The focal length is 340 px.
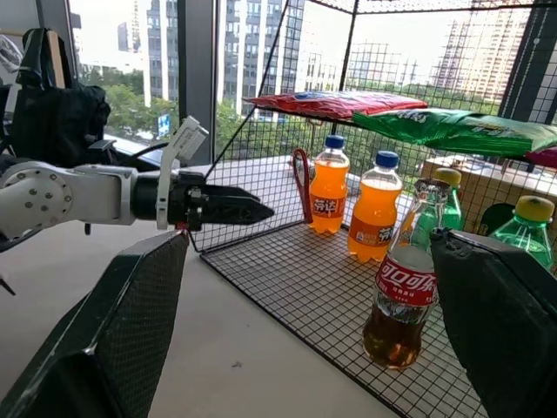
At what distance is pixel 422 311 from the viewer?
11.61 inches

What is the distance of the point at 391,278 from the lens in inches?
11.68

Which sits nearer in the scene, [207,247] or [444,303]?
[444,303]

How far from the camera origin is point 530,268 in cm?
6.9

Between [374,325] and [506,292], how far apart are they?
27.7 centimetres

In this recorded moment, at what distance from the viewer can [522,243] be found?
0.321 m

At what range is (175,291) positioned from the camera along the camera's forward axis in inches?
3.59

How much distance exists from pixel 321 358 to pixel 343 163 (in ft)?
0.982

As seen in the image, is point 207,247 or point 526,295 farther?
point 207,247

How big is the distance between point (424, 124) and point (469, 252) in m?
0.241

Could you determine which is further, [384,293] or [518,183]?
[518,183]

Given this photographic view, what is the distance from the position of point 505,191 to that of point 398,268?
287 mm

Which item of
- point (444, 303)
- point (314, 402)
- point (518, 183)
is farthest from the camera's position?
point (518, 183)

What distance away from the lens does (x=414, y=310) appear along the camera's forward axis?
0.294m

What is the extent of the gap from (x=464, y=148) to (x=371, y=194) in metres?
0.195

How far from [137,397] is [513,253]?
82 millimetres

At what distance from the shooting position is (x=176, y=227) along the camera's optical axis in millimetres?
369

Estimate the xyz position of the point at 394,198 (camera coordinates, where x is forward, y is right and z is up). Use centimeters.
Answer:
(45.2, 15.8, 1.4)

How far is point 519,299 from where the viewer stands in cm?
6.3

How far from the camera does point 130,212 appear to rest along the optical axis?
34.7 cm

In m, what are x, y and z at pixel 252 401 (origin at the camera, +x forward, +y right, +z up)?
(0.279, -0.018, -0.157)

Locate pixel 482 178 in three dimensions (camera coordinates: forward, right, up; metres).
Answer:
(0.488, 0.297, 0.043)

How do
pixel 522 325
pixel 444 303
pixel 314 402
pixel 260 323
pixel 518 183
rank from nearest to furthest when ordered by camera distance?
pixel 522 325
pixel 444 303
pixel 314 402
pixel 260 323
pixel 518 183
